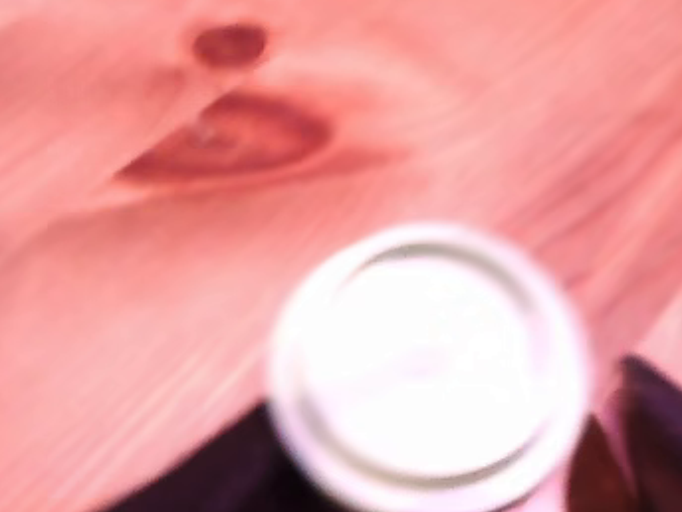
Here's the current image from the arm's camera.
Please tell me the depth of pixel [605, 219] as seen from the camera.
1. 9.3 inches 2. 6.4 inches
2. 6.4 inches
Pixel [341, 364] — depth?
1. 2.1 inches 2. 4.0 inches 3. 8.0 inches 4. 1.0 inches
2. 4.0 inches
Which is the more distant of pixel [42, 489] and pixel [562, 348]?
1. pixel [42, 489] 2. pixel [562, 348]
1. pixel [42, 489]
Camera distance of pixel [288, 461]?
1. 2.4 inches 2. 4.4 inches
2. 4.4 inches
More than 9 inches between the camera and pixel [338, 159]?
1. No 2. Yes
1. No
